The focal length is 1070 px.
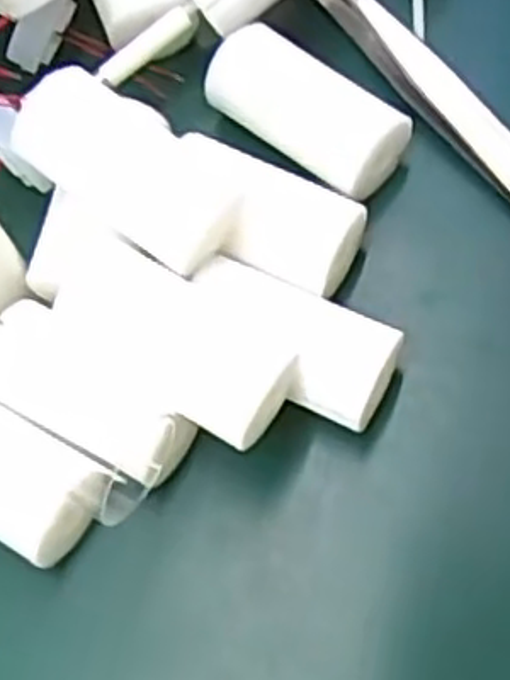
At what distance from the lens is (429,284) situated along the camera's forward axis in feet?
0.705

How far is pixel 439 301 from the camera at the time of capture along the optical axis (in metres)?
0.213

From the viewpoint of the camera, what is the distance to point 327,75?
0.222m

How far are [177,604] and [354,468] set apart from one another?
4.1 centimetres

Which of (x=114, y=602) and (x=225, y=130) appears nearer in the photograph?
(x=114, y=602)

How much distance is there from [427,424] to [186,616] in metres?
0.058

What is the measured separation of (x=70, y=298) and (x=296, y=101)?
6.2 centimetres

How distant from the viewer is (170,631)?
0.642 feet

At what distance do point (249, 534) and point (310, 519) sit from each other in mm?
12

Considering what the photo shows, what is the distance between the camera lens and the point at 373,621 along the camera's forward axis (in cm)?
19.7

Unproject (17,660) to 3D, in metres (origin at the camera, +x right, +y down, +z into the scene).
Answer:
(-0.042, 0.058, 0.197)

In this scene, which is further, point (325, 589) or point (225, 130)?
point (225, 130)

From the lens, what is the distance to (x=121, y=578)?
20.0 cm

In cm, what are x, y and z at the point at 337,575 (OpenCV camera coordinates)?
(1.6, 4.4, 19.9)

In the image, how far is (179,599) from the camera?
7.79 inches

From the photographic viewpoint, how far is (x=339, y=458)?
0.670ft

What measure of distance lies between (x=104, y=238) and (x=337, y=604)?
0.084 metres

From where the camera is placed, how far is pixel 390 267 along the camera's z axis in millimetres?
219

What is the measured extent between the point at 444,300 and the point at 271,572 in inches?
2.52

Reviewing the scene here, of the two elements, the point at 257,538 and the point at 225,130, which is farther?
the point at 225,130

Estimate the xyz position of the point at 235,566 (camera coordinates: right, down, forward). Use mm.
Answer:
(-3, 42, 199)
